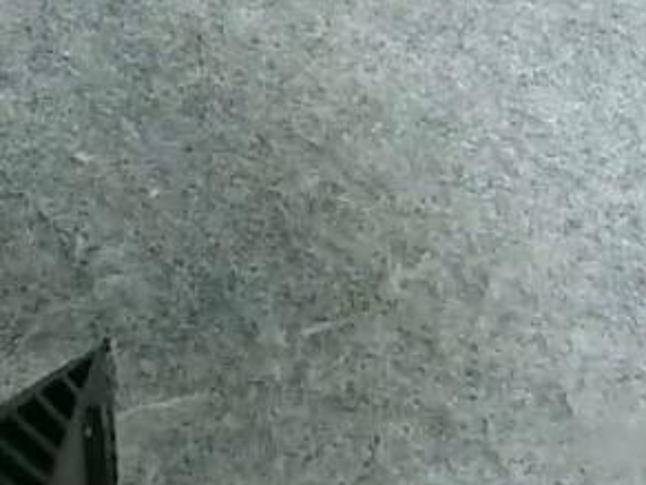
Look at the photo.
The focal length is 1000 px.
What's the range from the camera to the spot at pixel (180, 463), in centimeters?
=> From where the picture was taken, the spot at pixel (180, 463) is about 21.5 centimeters away.
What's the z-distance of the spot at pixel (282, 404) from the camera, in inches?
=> The spot at pixel (282, 404) lies at roughly 9.2 inches from the camera.
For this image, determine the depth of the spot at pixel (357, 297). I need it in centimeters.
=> The spot at pixel (357, 297) has a depth from the camera of 26.0 centimeters.
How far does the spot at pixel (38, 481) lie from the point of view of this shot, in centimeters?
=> Looking through the camera, the spot at pixel (38, 481) is about 10.3 centimeters away.
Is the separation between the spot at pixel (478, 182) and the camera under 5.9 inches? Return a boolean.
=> false
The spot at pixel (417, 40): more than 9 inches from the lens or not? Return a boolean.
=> true
